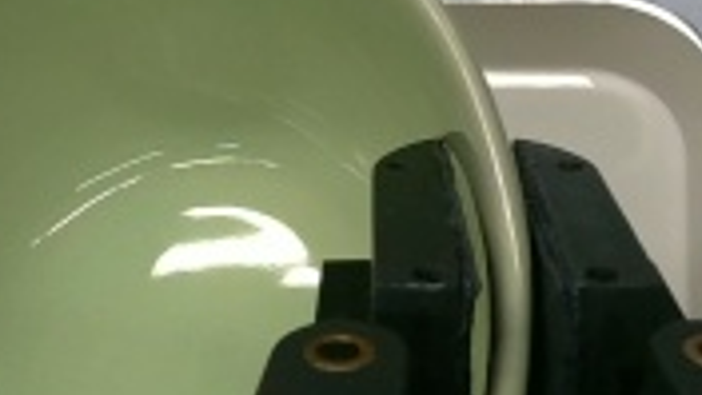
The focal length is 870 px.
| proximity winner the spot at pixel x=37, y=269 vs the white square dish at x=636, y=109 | spot at pixel x=37, y=269 |
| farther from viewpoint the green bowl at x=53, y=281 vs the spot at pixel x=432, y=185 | green bowl at x=53, y=281 |
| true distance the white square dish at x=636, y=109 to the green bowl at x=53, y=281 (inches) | 4.7 |
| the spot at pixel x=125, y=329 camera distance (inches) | 5.9 |
